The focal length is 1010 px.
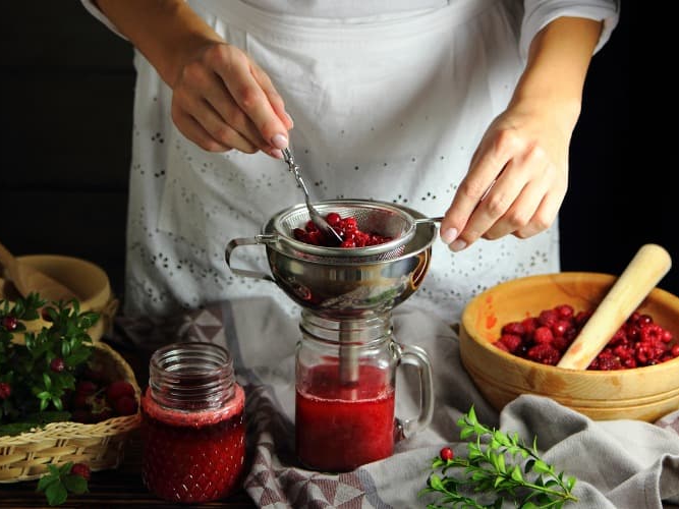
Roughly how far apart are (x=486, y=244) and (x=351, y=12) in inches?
17.5

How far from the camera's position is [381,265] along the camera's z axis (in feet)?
3.54

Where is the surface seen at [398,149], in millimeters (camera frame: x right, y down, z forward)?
(88, -157, 1507)

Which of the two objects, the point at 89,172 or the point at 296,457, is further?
the point at 89,172

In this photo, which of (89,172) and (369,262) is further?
(89,172)

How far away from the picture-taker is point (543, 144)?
119 centimetres

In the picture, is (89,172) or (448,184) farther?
(89,172)

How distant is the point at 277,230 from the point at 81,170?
4.14 feet

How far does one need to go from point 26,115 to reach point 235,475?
1307mm

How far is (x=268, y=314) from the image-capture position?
5.00 ft

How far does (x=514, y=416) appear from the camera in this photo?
1232 millimetres

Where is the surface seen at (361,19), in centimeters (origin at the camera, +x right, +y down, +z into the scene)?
(3, -33, 141)

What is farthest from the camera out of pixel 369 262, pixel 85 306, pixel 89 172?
pixel 89 172

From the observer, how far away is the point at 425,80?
1.48 m

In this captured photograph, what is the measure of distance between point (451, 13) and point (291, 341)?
1.73ft

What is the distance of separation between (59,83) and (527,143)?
52.4 inches

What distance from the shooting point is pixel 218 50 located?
1165 mm

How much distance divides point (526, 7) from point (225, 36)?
1.43 feet

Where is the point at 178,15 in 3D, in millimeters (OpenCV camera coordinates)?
(-207, -307, 1299)

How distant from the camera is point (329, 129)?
1.48 m

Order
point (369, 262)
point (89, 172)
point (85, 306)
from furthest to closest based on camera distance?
point (89, 172) → point (85, 306) → point (369, 262)

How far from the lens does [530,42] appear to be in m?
1.39

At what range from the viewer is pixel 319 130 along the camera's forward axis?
148 centimetres
